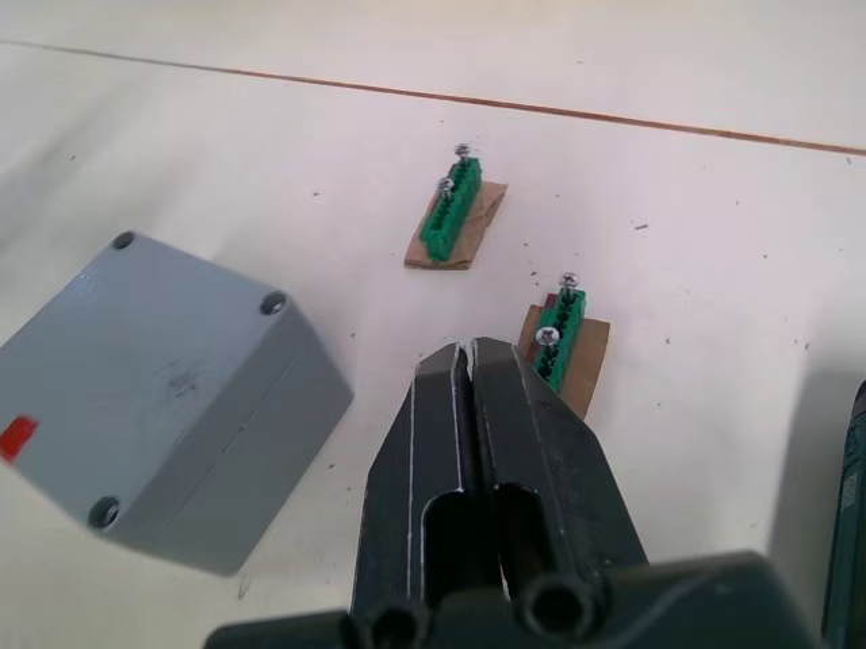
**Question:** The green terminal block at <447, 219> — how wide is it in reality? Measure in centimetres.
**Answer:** 1.3

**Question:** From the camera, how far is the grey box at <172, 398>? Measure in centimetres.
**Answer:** 12.2

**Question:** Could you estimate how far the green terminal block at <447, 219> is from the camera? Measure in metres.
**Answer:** 0.196

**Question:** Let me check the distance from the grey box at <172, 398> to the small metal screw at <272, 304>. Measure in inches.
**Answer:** 1.3

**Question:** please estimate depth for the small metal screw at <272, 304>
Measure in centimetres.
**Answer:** 13.7

